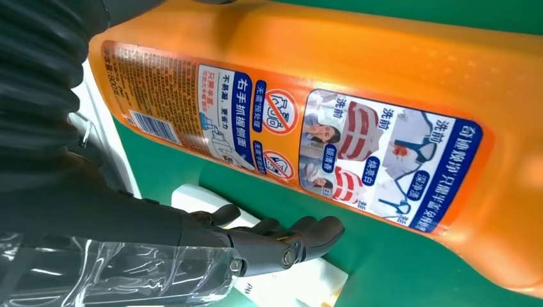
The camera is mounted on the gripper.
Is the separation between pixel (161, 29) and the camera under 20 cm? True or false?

true

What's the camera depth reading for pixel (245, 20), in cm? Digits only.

11

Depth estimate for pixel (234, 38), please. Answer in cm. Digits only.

11

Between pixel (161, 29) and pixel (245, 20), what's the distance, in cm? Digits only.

4

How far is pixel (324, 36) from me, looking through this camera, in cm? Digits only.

10

